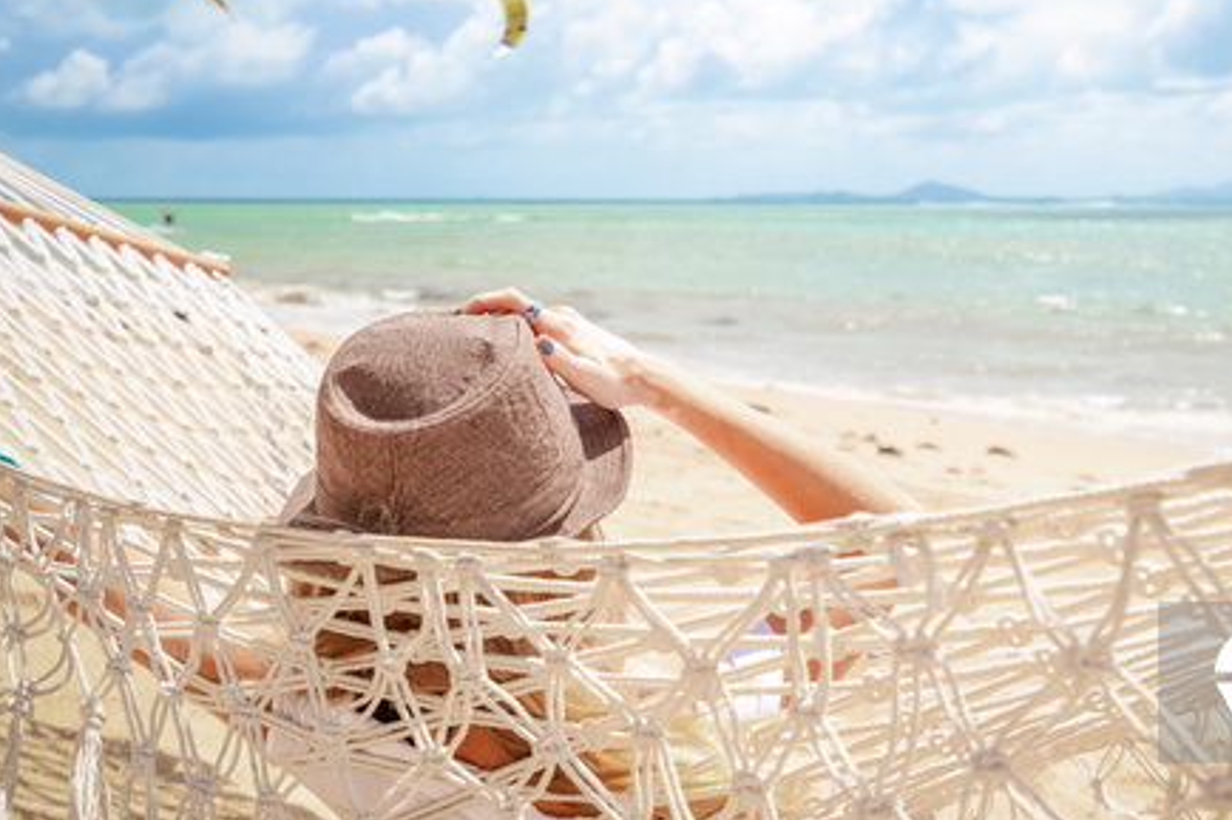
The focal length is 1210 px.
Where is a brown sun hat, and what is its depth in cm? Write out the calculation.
Pixel: (458, 438)
Edges: (316, 424), (631, 455)
Size in pixels = sqrt((631 - 316)^2 + (455 - 424)^2) = 317 px
Real size: about 22.2 cm
Depth = focal length * real size / size in pixels = 1210 * 22.2 / 317 = 84.7 cm
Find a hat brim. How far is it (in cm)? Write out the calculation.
Pixel: (583, 492)
Edges: (276, 520), (631, 461)
Size in pixels = sqrt((631 - 276)^2 + (520 - 461)^2) = 360 px
Real size: about 28.1 cm
Depth = focal length * real size / size in pixels = 1210 * 28.1 / 360 = 94.4 cm
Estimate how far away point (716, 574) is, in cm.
78.1
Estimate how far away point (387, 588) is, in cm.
81.5
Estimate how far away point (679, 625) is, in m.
0.80
